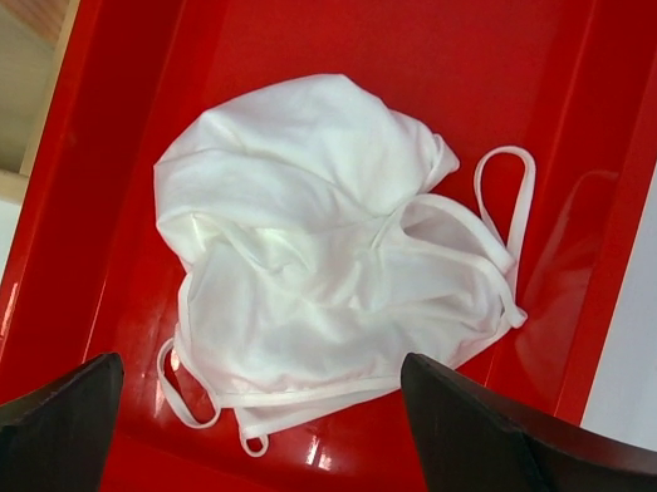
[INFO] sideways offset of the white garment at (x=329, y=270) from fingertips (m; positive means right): 0.037
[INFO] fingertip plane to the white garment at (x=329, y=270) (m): 0.107
